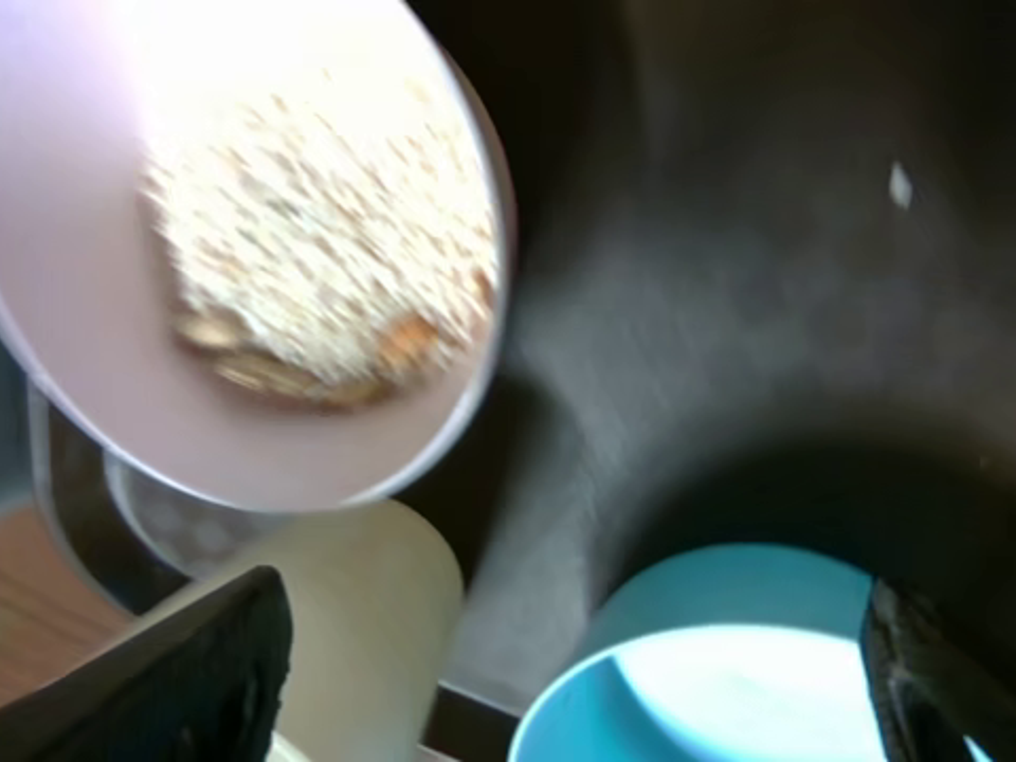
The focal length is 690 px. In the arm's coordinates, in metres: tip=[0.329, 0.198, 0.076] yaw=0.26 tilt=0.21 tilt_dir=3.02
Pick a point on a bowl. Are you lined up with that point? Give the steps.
Bowl: at (34, 77)
Where the gripper would land: (635, 401)
Error right in the picture ≈ -0.121 m
Error up in the picture ≈ 0.074 m
Picture right, in the arm's axes = (cos(yaw), sin(yaw)) = (cos(0.26), sin(0.26)) = (0.966, 0.257)
Picture up, in the arm's axes = (-sin(yaw), cos(yaw)) = (-0.257, 0.966)
Move = error right × picture right + error up × picture up = -0.121 × (0.966, 0.257) + 0.074 × (-0.257, 0.966) = (-0.136, 0.040) m
Target = tip + move = (0.329, 0.198) + (-0.136, 0.040) = (0.193, 0.238) m
Length of the move = √((-0.136)² + 0.040²) = 0.142 m
Lined up (within 0.02 m)? 0.142 ≥ 0.02, so no
